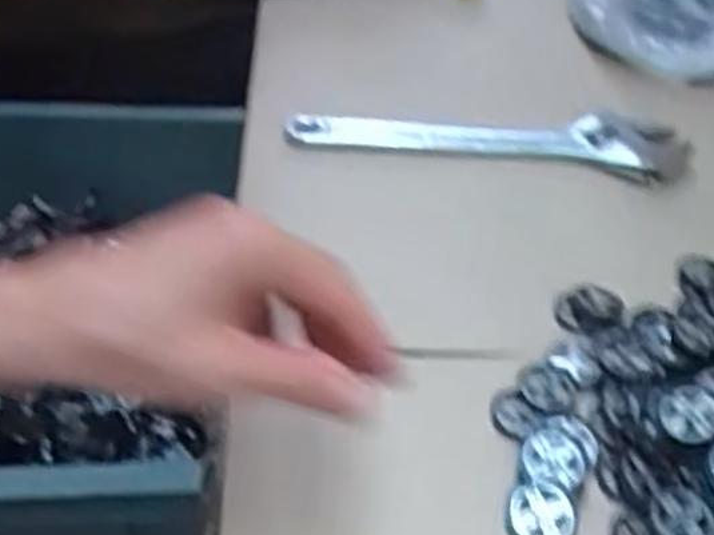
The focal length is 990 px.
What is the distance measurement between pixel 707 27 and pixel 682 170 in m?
0.136

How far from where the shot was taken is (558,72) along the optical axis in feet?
2.332

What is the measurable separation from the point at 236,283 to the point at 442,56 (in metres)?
0.478

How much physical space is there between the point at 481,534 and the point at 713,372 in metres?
0.121

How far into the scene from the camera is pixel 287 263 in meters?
0.333

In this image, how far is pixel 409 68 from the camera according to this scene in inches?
30.46

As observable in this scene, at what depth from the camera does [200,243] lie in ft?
1.073

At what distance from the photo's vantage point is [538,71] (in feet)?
2.382

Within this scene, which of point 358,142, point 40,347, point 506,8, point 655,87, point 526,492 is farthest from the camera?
point 506,8

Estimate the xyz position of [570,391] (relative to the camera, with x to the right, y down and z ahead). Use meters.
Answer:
(0.095, 0.055, 0.430)

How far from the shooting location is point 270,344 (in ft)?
1.126

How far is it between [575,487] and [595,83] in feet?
1.246

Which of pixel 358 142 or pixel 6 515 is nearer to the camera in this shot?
pixel 6 515

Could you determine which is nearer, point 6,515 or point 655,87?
point 6,515

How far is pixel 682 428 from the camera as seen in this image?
0.396 meters

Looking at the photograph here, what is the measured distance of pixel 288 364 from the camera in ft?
1.115

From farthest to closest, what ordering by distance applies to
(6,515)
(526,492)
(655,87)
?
(655,87) > (6,515) > (526,492)

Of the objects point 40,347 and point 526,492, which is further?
point 526,492

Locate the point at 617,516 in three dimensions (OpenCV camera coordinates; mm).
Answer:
(104, 100, 386)

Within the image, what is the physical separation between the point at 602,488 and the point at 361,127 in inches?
11.02

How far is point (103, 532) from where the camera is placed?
0.506 meters

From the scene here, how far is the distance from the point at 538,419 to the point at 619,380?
41 mm

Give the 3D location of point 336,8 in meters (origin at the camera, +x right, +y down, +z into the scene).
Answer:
(-0.014, -0.200, 0.770)
